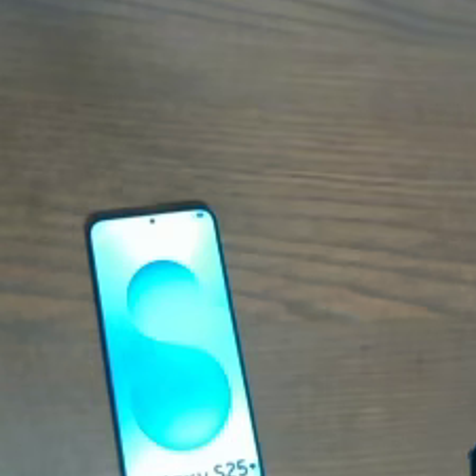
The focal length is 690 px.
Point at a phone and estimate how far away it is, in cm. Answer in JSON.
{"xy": [182, 413], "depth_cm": 36.2}
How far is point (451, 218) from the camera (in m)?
0.444
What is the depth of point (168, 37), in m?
0.433
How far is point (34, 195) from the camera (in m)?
0.385
